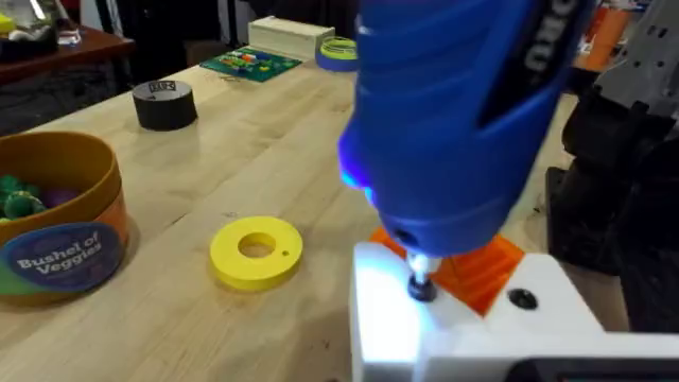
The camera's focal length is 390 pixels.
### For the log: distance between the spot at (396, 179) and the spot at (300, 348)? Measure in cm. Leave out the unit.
23.8

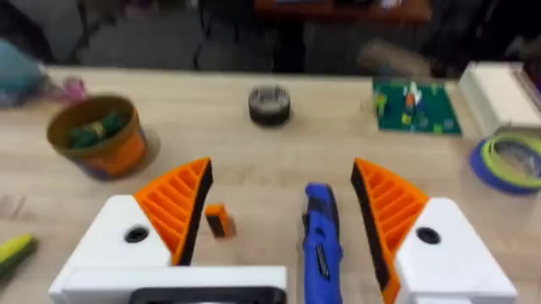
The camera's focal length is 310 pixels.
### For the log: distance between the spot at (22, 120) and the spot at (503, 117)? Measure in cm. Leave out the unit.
94.1

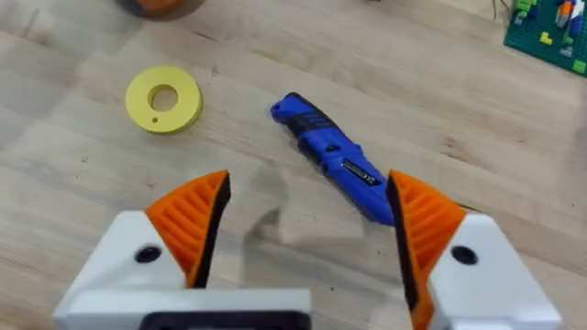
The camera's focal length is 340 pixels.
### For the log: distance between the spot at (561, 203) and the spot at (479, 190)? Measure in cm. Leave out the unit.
11.4

